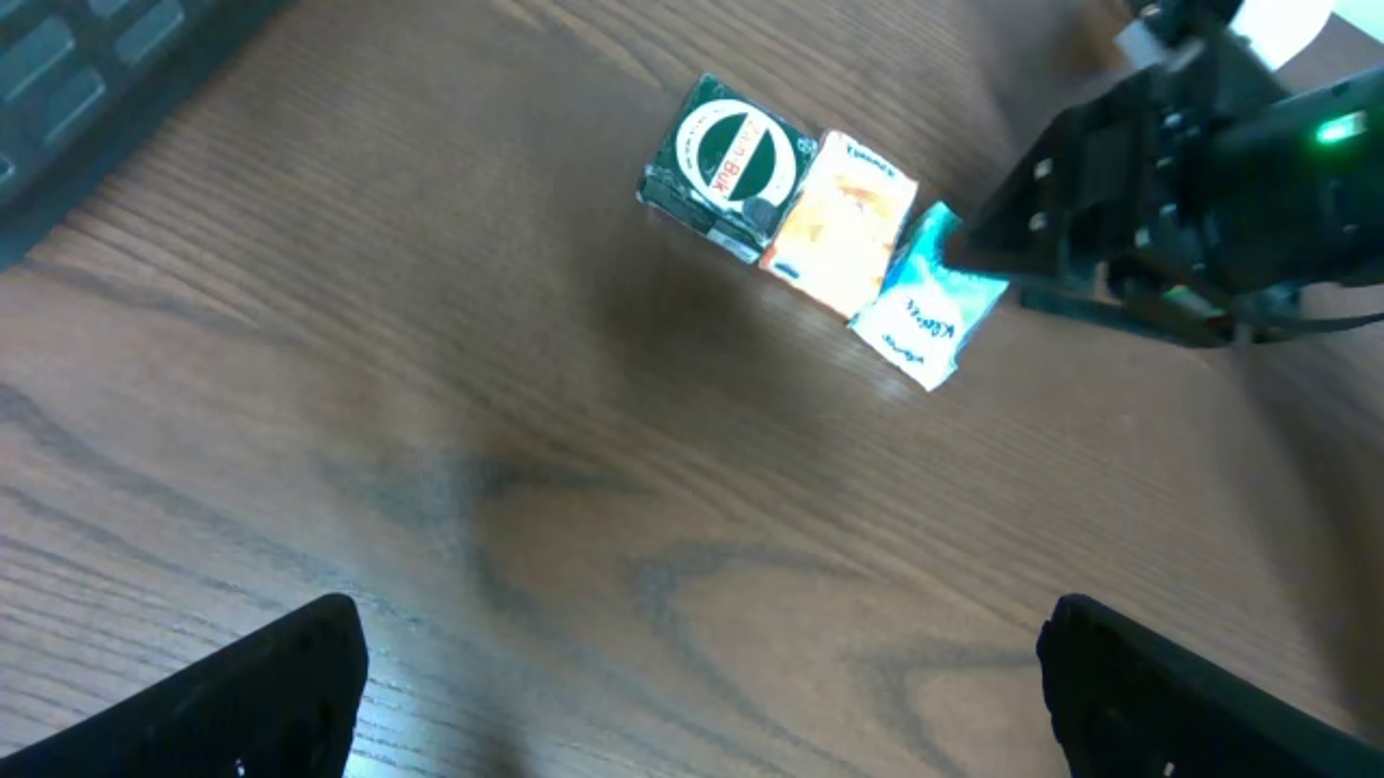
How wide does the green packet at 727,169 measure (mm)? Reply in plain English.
About 61 mm, judging by the image.
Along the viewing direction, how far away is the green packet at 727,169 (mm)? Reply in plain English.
The green packet at 727,169 sits about 306 mm away.
